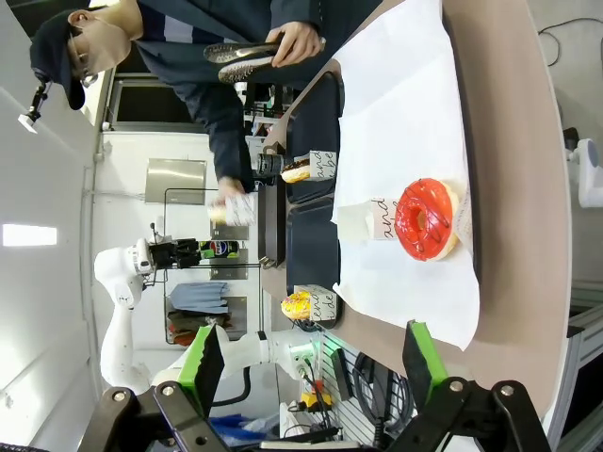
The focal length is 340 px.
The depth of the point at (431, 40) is 1 foot.
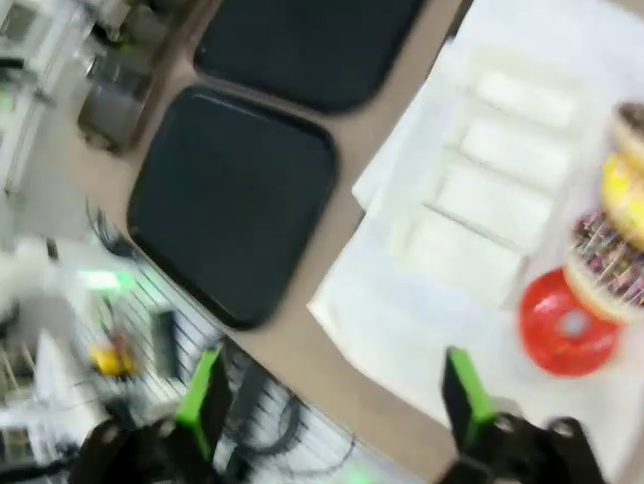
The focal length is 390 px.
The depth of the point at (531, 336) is 1 foot.
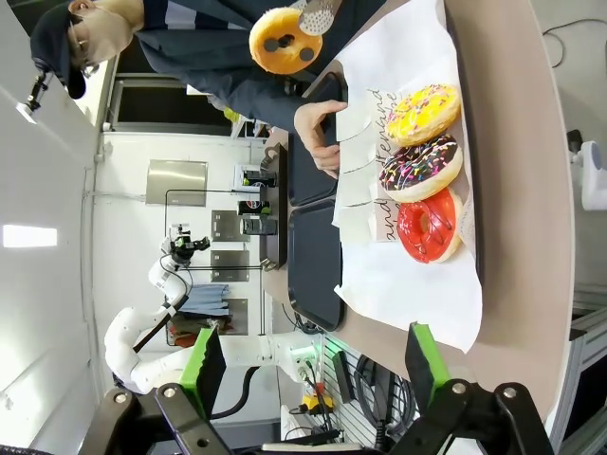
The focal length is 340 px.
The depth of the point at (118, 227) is 12 feet.
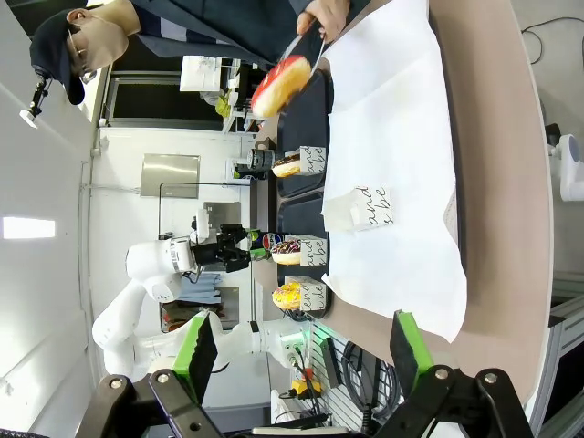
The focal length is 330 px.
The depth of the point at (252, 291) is 14 feet.
